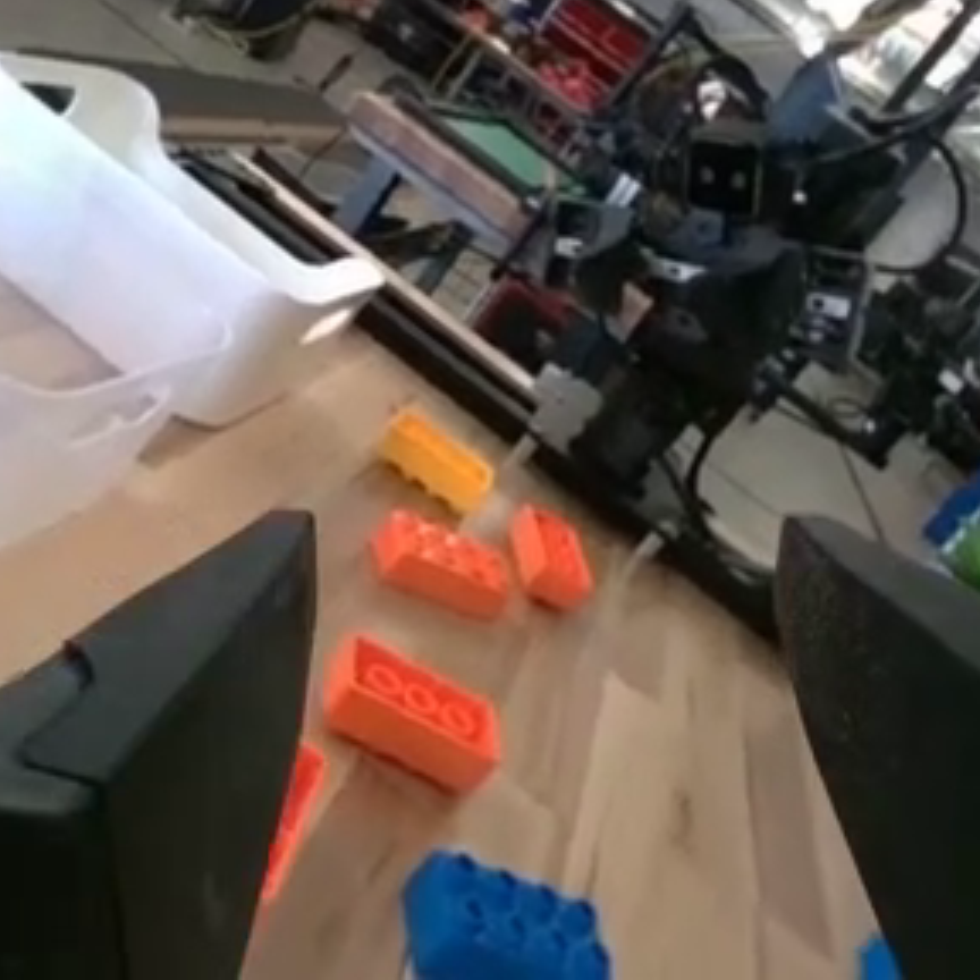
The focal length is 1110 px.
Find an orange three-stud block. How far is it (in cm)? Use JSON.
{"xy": [403, 712], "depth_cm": 38.3}
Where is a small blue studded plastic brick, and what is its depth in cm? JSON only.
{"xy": [495, 927], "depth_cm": 32.3}
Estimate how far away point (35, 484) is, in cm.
34.2
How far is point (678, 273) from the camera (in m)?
0.64
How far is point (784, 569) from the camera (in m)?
0.11
